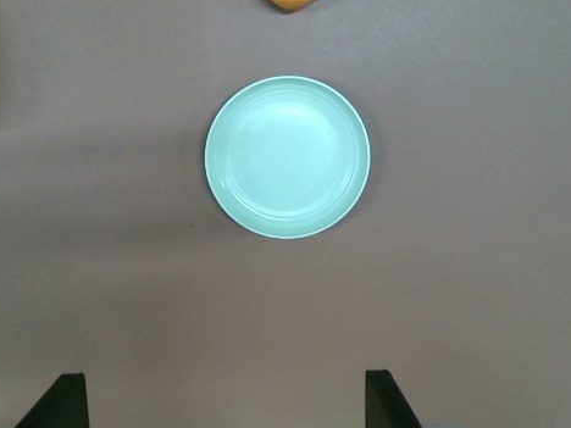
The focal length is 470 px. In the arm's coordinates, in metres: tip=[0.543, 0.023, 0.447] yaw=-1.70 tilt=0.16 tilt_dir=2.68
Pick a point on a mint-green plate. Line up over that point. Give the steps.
Mint-green plate: at (287, 159)
Where the gripper would land: (272, 149)
Offset right in the picture ≈ 0.019 m
Offset up in the picture ≈ -0.012 m
Picture right, in the arm's axes = (cos(yaw), sin(yaw)) = (cos(-1.70), sin(-1.70)) = (-0.129, -0.992)
Picture up, in the arm's axes = (-sin(yaw), cos(yaw)) = (0.992, -0.129)
Move = offset right × picture right + offset up × picture up = 0.019 × (-0.129, -0.992) + (-0.012) × (0.992, -0.129) = (-0.014, -0.017) m
Target = tip + move = (0.543, 0.023) + (-0.014, -0.017) = (0.529, 0.006) m
Distance to move = √((-0.014)² + (-0.017)²) = 0.022 m
Lined up before the move (within 0.02 m)? 0.022 ≥ 0.02, so no
